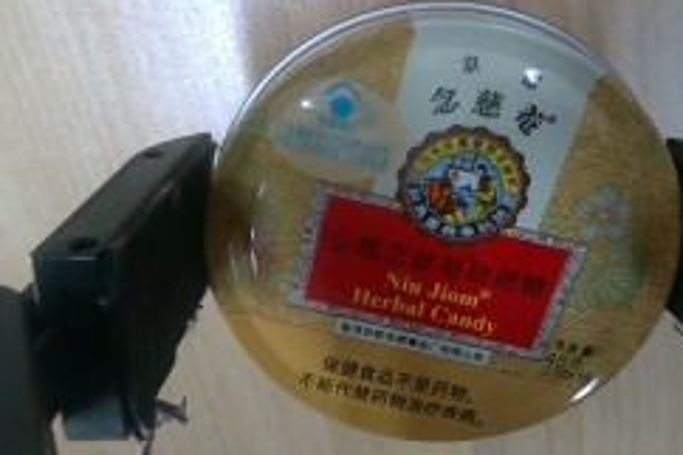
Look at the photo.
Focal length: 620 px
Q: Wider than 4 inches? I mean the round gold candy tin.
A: No.
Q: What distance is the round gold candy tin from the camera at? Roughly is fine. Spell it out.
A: Three inches.
